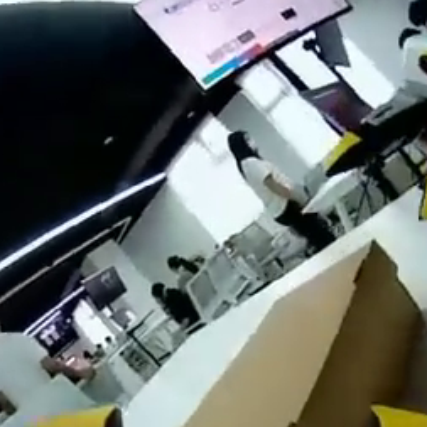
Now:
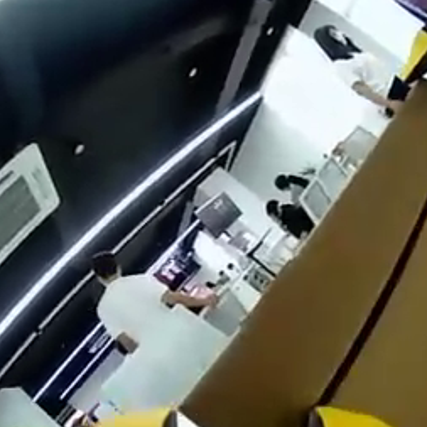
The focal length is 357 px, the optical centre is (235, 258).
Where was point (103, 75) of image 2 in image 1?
[27, 121]
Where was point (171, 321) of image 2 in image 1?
[48, 387]
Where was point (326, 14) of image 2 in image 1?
[247, 108]
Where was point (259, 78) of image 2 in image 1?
[167, 158]
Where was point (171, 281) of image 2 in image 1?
[49, 346]
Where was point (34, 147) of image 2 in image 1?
out of view
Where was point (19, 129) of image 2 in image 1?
out of view
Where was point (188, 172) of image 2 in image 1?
[80, 239]
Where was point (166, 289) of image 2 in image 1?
[45, 353]
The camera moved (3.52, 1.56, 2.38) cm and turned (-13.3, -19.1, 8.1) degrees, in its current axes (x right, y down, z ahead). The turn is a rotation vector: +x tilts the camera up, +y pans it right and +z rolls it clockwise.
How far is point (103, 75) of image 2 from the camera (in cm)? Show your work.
Same point in image 1: (27, 121)
Lens distortion: too large to triangulate
Depth by eye ≈ 251.9 cm
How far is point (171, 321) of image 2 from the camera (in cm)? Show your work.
Same point in image 1: (48, 387)
Lens distortion: too large to triangulate
Depth by eye ≈ 126.5 cm
